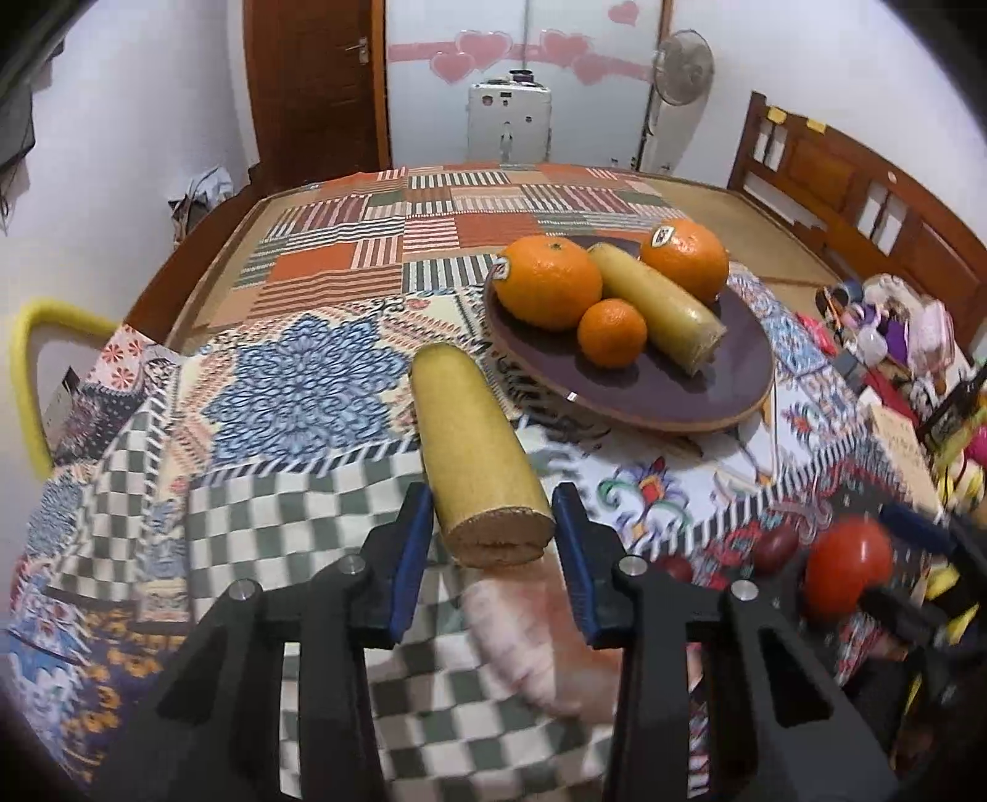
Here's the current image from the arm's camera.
the small orange located at (x=611, y=332) width: 36 millimeters
depth at the dark purple plate located at (x=652, y=393): 192 millimeters
the small orange located at (x=611, y=332) z-depth: 183 millimeters
distance between the dark purple plate located at (x=652, y=393) and the small orange located at (x=611, y=332): 41 millimeters
